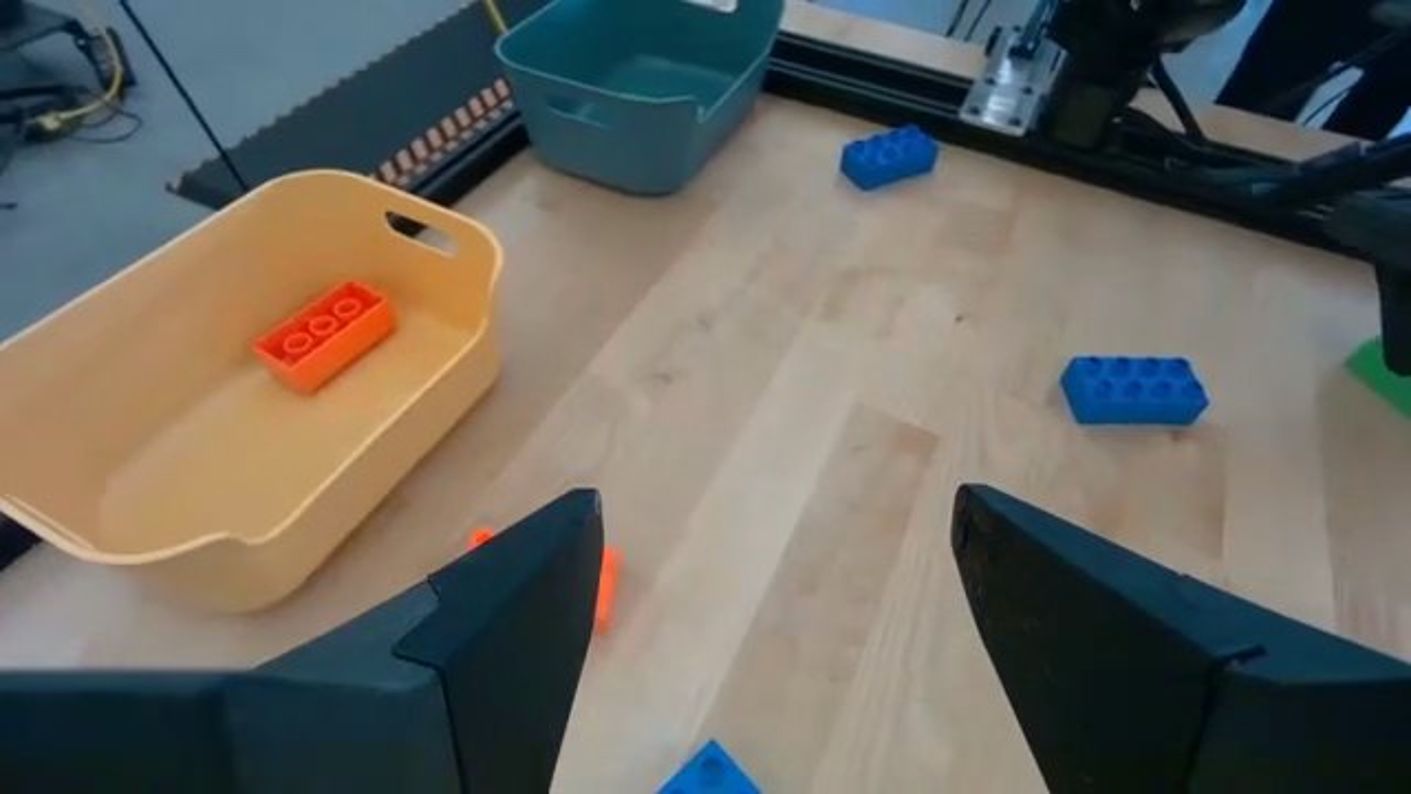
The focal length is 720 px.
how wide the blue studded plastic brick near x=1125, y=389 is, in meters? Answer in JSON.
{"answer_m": 0.036}

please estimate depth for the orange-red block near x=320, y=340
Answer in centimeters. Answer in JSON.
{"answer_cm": 37.0}

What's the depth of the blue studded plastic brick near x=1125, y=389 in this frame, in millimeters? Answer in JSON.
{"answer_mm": 370}

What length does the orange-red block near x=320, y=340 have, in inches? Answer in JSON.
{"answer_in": 2.7}

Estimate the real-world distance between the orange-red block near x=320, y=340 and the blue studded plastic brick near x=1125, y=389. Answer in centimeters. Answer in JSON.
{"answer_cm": 42.1}

